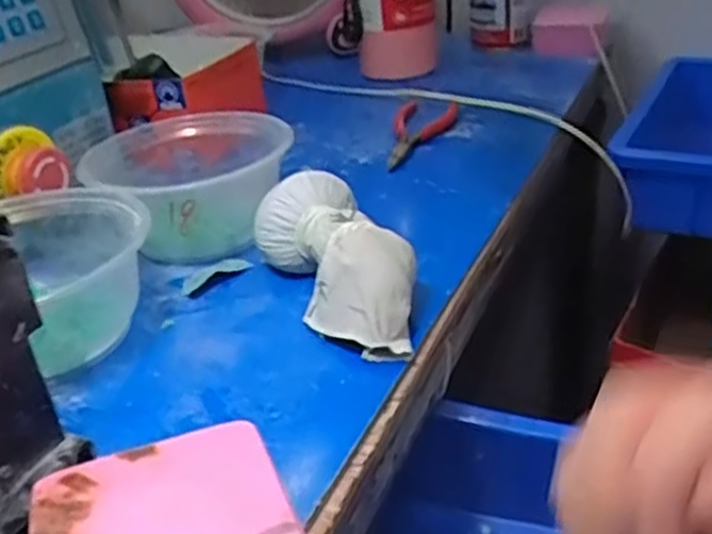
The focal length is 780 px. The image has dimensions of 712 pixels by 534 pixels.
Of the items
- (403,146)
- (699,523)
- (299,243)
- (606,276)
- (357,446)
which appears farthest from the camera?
(606,276)

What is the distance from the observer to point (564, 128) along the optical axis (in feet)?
2.036

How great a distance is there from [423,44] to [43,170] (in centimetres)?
41.5

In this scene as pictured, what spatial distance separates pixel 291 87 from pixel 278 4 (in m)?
0.133

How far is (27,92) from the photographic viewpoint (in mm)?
483

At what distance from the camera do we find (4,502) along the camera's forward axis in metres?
0.306

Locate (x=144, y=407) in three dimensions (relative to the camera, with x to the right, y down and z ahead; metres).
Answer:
(-0.101, 0.067, 0.370)

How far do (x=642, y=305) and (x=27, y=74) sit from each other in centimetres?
61.6

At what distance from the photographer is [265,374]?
386mm

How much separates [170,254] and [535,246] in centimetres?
41.3

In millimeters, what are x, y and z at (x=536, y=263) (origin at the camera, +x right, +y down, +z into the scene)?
(184, -4, 800)

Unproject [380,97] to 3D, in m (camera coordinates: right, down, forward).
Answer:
(0.022, -0.155, 0.711)

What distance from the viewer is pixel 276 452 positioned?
0.337 metres

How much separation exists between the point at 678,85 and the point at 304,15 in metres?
0.394

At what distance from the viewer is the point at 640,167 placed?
62.7 centimetres

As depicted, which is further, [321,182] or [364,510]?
[321,182]

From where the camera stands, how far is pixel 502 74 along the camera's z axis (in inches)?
30.04

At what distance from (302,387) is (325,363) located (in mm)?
20

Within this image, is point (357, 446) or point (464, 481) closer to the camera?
point (357, 446)

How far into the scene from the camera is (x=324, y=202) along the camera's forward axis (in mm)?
443

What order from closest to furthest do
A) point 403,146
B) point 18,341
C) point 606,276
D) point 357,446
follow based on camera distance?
point 18,341 → point 357,446 → point 403,146 → point 606,276

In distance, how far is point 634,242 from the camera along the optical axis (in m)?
0.710
